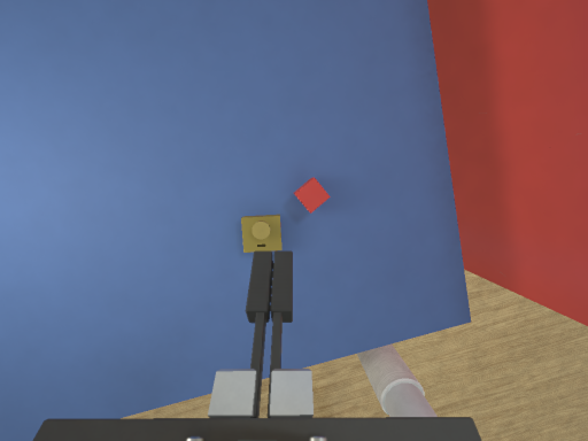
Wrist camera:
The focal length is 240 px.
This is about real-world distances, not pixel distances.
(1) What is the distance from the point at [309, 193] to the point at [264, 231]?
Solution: 9.5 cm.
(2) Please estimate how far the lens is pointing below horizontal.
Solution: 80 deg.
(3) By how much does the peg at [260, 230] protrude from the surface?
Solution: 1.0 cm.
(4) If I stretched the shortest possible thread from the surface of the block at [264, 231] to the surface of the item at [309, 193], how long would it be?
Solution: 4.2 cm.
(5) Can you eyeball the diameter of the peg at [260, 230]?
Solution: 3.0 cm.
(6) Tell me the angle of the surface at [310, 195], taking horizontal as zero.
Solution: 0 deg.
